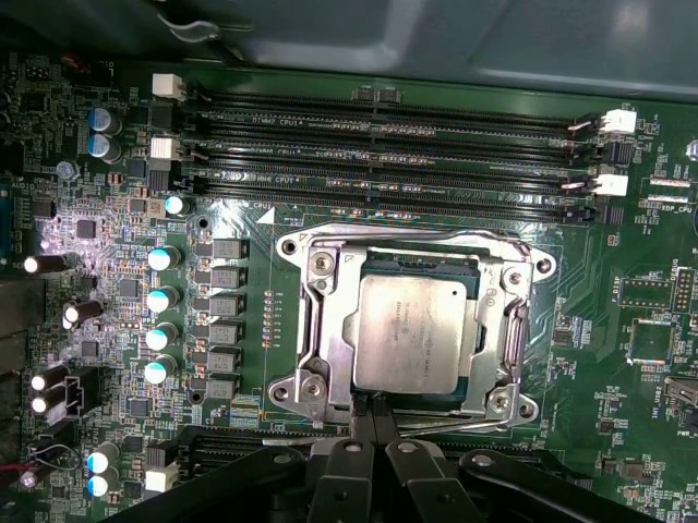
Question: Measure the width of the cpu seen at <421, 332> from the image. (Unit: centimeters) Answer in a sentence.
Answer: Width-wise, the cpu seen at <421, 332> comes in at 4.1 cm.

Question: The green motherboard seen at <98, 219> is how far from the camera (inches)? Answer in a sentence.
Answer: The green motherboard seen at <98, 219> sits 6.3 in from the camera.

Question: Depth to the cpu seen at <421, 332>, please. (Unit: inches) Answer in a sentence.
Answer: The cpu seen at <421, 332> sits 6.1 in from the camera.

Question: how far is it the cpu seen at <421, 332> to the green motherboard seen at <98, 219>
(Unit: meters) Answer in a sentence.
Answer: The cpu seen at <421, 332> and the green motherboard seen at <98, 219> sit about 0.127 m from each other.

